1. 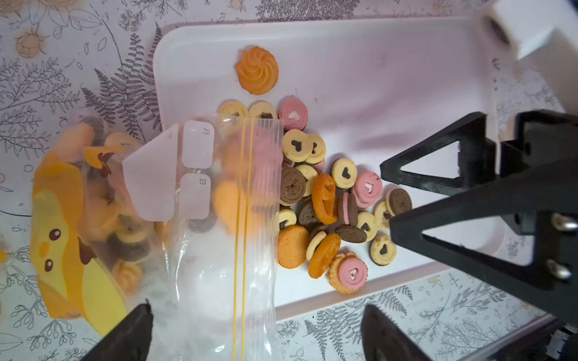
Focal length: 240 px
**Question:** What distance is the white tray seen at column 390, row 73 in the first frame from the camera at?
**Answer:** About 28.5 cm.

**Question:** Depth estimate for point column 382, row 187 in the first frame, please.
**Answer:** Somewhere near 27.0 cm.

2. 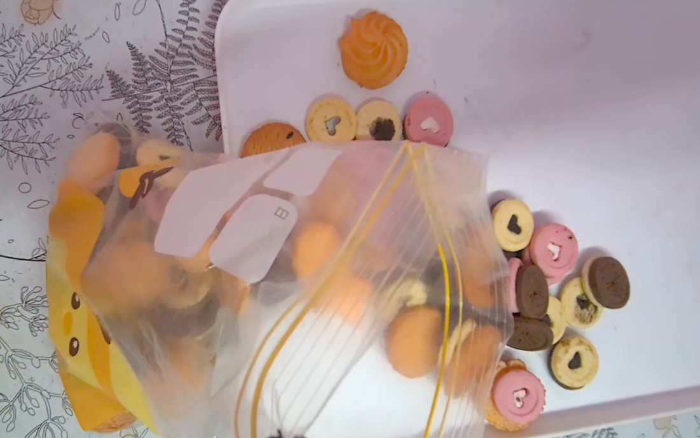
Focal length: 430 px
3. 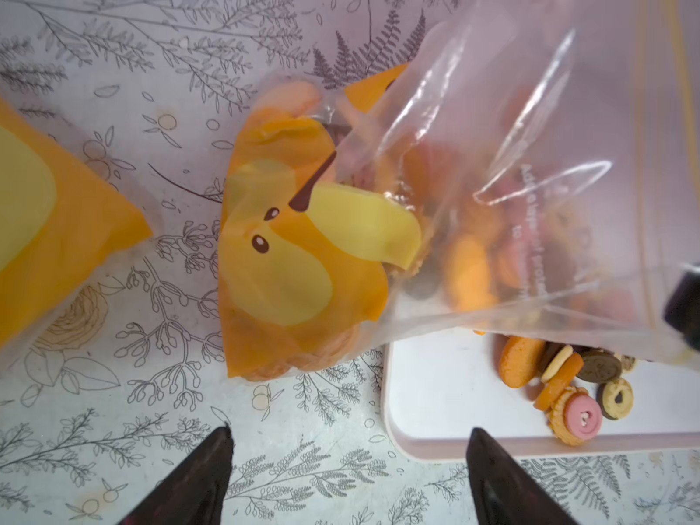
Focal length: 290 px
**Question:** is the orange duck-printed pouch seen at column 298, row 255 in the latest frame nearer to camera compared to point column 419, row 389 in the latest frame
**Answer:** yes

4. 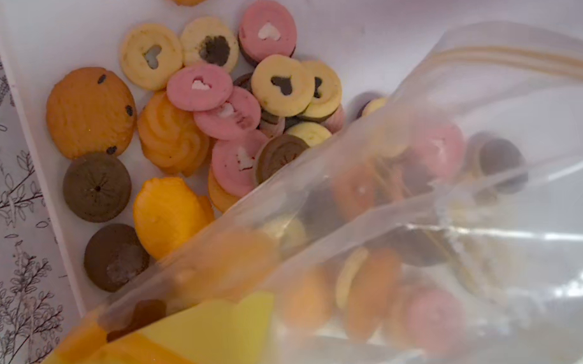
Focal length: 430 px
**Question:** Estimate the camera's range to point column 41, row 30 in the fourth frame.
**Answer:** Close to 18.5 cm.

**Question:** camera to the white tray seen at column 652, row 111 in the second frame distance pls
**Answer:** Approximately 31.4 cm.

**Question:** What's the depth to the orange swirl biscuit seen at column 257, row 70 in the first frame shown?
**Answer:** About 22.5 cm from the camera.

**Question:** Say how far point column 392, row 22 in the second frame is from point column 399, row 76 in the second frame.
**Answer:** roughly 3.0 cm

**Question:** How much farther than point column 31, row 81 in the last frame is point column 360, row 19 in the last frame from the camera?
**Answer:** That's about 5.7 cm.

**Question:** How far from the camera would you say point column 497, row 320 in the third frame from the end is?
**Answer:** Around 26.6 cm.

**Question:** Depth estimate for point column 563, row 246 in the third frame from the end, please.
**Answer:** 28.6 cm or so.

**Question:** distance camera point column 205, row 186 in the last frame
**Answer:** It's roughly 20.6 cm from the lens.

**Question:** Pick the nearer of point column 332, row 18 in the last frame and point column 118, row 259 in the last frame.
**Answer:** Going with point column 118, row 259 in the last frame.

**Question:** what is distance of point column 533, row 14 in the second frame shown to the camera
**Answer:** Close to 29.2 cm.

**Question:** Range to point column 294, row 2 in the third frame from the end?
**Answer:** I'd estimate 25.2 cm.

